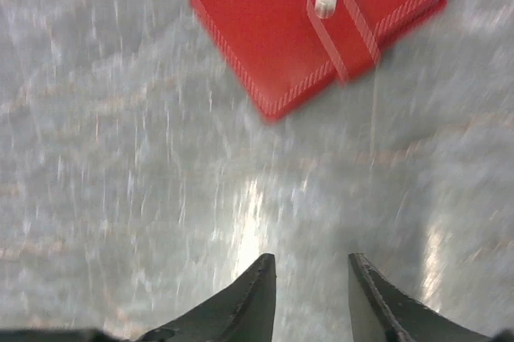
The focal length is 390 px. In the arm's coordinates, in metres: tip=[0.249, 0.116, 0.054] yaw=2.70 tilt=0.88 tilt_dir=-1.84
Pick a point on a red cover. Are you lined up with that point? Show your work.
Red cover: at (292, 51)
Spot straight below the gripper: (332, 249)
Gap right in the picture ≈ -0.016 m
Gap up in the picture ≈ 0.092 m
Picture right, in the arm's axes = (cos(yaw), sin(yaw)) = (cos(2.70), sin(2.70)) = (-0.904, 0.427)
Picture up, in the arm's axes = (-sin(yaw), cos(yaw)) = (-0.427, -0.904)
Move = gap right × picture right + gap up × picture up = -0.016 × (-0.904, 0.427) + 0.092 × (-0.427, -0.904) = (-0.025, -0.090) m
New position = tip + move = (0.249, 0.116) + (-0.025, -0.090) = (0.224, 0.026) m
Distance to move = √((-0.025)² + (-0.090)²) = 0.093 m
Lined up (within 0.02 m)? 0.093 ≥ 0.02, so no
